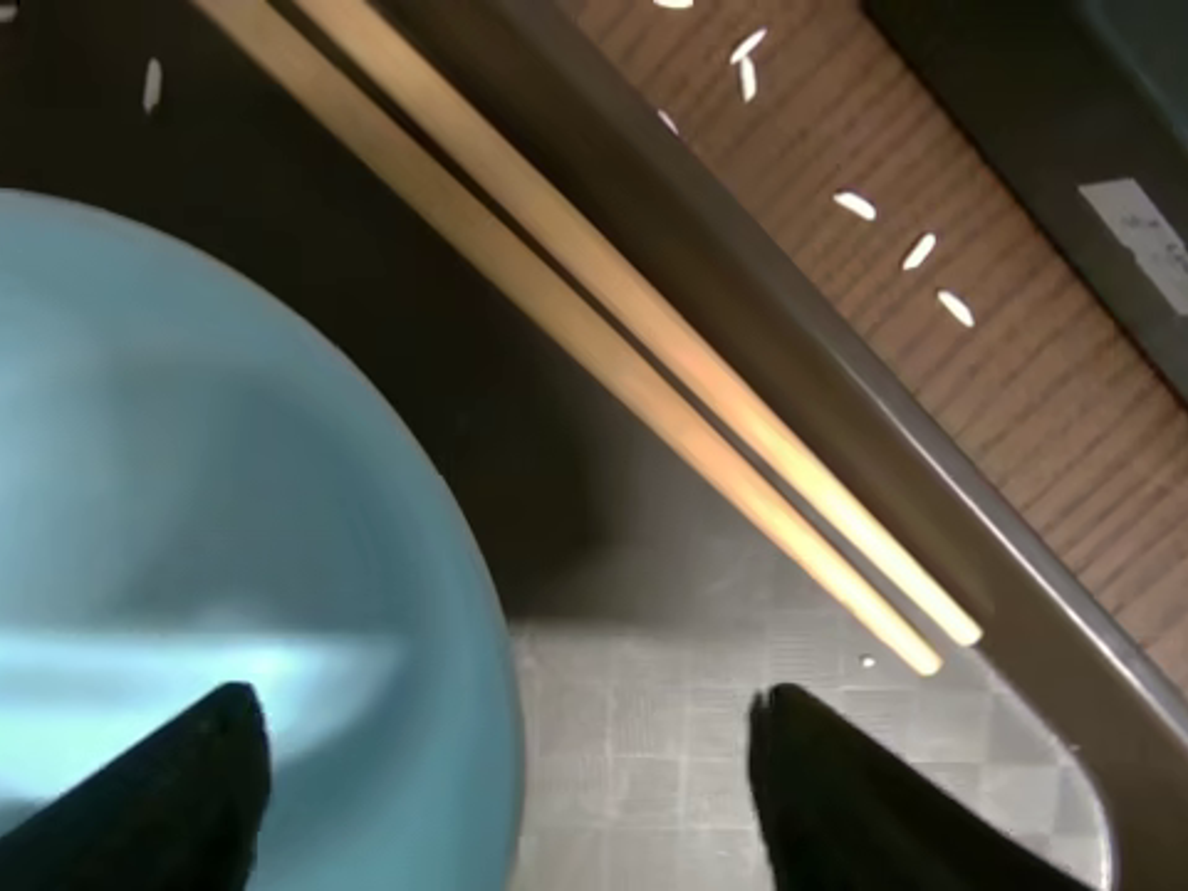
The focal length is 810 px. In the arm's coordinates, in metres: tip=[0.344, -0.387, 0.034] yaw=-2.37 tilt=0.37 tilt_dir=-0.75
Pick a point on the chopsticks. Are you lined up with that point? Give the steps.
Chopsticks: pixel (619, 347)
Spot straight below the gripper: (498, 638)
Error right in the image ~ 0.018 m
Error up in the image ~ 0.046 m
Image right, in the arm's axes = (cos(yaw), sin(yaw)) = (cos(-2.37), sin(-2.37)) = (-0.717, -0.697)
Image up, in the arm's axes = (-sin(yaw), cos(yaw)) = (0.697, -0.717)
Move = error right * image right + error up * image up = 0.018 * (-0.717, -0.697) + 0.046 * (0.697, -0.717) = (0.019, -0.046) m
Target = tip + move = (0.344, -0.387) + (0.019, -0.046) = (0.363, -0.433) m
Length of the move = sqrt(0.019**2 + (-0.046)**2) = 0.050 m
Lined up (within 0.02 m)? 0.050 >= 0.02, so no
